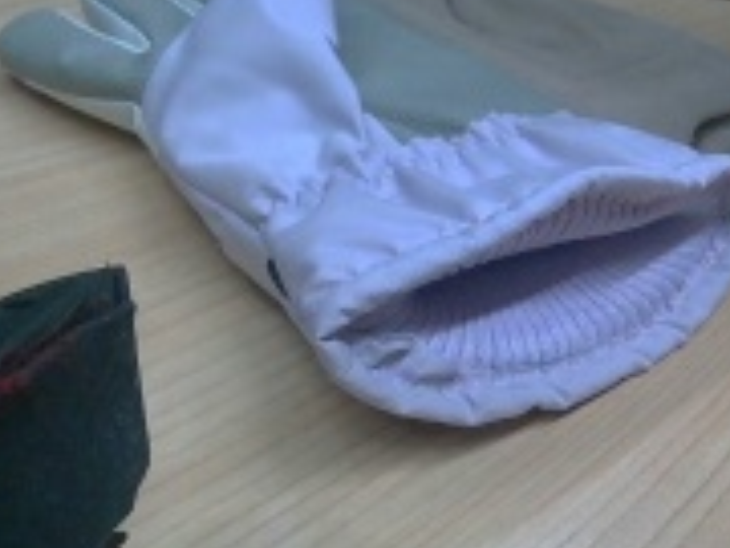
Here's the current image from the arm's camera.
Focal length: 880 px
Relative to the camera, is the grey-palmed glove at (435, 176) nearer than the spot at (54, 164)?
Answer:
yes
